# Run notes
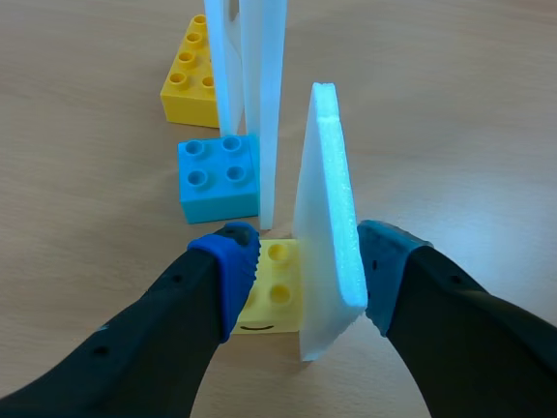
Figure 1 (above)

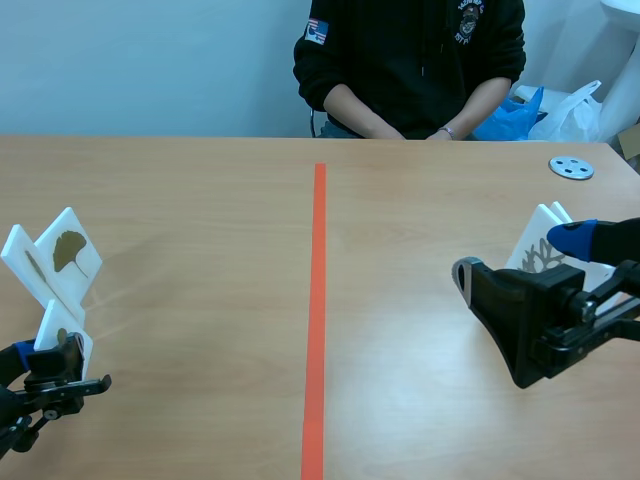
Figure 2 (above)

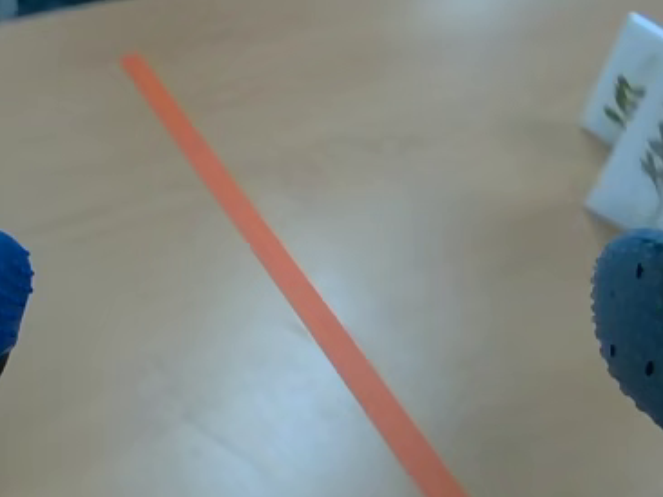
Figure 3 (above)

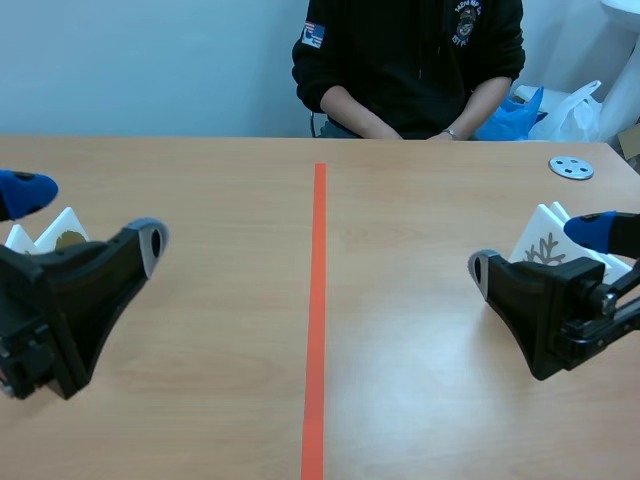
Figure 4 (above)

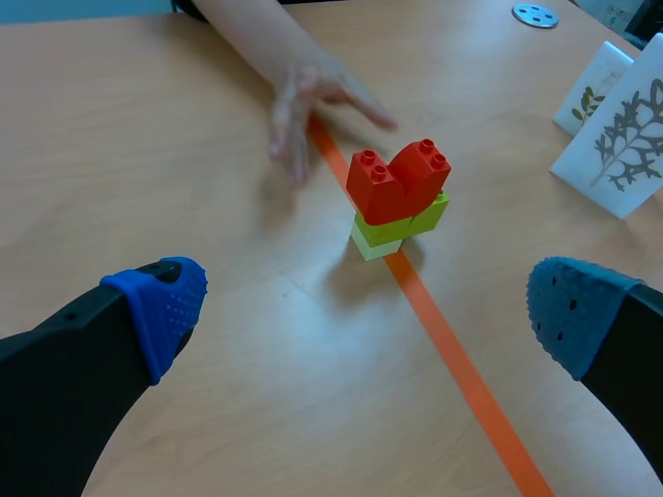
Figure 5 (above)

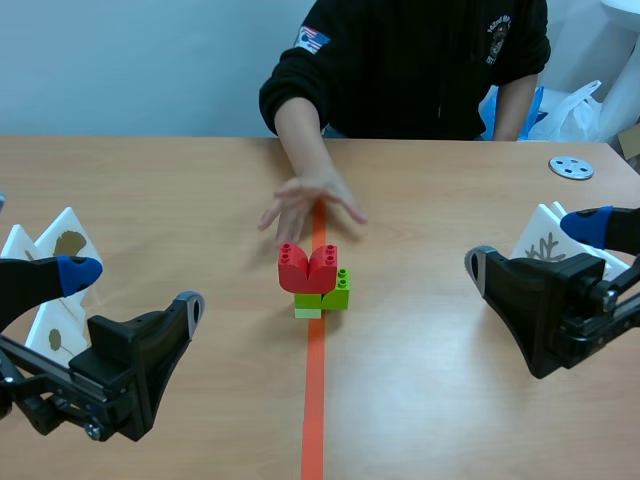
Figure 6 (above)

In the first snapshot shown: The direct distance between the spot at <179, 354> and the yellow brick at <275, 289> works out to 56 millimetres.
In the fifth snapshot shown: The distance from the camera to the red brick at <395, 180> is 269 millimetres.
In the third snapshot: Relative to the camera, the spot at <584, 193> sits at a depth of 538 millimetres.
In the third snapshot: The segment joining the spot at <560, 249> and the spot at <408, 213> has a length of 103 millimetres.
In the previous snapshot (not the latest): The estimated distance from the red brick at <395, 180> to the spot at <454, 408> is 163 millimetres.
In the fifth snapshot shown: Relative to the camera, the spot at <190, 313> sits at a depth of 103 millimetres.
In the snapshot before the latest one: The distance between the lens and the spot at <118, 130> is 393 millimetres.
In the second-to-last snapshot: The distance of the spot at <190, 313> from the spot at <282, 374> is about 192 millimetres.
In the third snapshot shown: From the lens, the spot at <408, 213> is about 498 millimetres away.
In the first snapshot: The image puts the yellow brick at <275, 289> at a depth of 144 millimetres.
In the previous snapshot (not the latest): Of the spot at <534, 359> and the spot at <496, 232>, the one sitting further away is the spot at <496, 232>.
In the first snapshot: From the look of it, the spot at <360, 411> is 134 millimetres from the camera.
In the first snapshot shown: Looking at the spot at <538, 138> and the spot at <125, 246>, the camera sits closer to the spot at <125, 246>.
